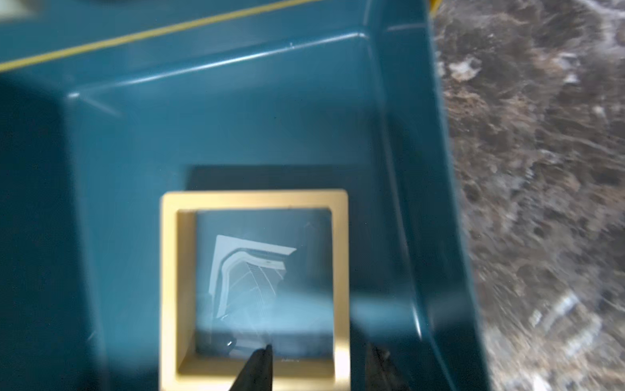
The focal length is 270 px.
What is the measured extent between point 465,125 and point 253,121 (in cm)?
11.8

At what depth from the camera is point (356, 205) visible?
14.8 cm

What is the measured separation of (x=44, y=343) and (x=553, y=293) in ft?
0.843

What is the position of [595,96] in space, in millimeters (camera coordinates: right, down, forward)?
(154, -50, 146)

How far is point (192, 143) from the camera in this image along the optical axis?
15.3 cm

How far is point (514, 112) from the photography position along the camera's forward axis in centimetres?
14.8

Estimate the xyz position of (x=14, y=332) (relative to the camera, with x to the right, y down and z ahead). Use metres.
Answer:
(-0.133, 0.057, 0.119)

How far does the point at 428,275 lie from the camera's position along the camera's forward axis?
12.4cm

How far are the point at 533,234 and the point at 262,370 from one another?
150 millimetres

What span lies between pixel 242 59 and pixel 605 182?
206mm

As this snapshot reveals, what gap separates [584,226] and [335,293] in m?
0.138

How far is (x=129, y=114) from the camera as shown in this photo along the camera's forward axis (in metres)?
0.156

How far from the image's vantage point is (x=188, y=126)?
15.4 cm

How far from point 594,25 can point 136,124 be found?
26.0cm

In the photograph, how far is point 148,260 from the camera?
0.153 metres

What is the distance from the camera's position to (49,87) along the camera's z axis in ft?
0.482

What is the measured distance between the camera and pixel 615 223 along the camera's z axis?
139 mm

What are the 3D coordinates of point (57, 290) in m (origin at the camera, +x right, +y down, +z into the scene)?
(-0.130, 0.045, 0.137)
